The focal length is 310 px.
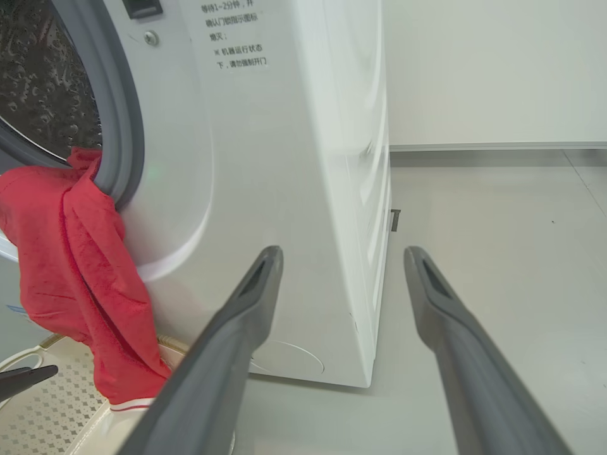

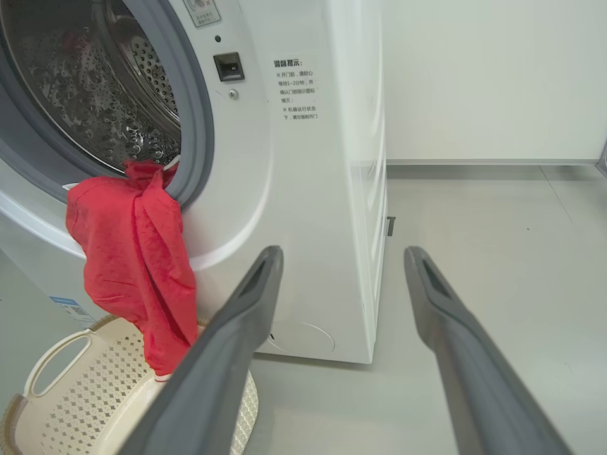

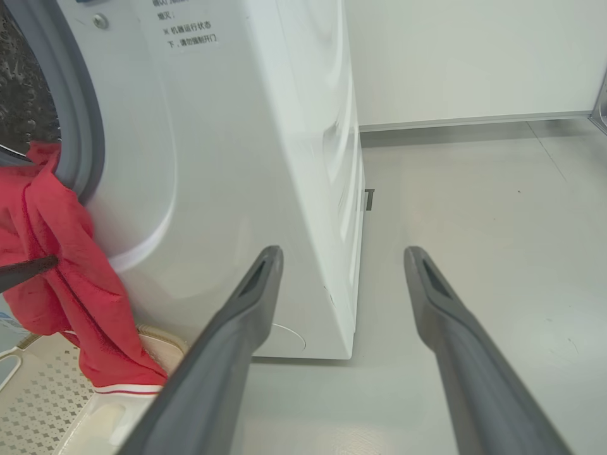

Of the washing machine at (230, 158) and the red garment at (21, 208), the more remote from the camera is the red garment.
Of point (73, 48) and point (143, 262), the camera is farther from point (143, 262).
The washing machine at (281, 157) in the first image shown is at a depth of 0.182 m.
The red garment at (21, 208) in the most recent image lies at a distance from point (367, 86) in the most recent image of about 0.623 m.
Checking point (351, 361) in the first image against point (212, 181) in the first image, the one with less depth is point (212, 181) in the first image.
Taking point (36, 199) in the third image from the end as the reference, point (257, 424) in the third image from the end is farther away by 0.091 m.
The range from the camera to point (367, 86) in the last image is 0.683 m.
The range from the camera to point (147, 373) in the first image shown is 0.328 m.
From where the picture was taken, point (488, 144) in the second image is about 0.723 m away.
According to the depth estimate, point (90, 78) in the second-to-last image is 0.529 m from the camera.
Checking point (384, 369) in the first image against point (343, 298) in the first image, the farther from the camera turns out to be point (384, 369) in the first image.
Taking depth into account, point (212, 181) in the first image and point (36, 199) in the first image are 0.176 m apart.
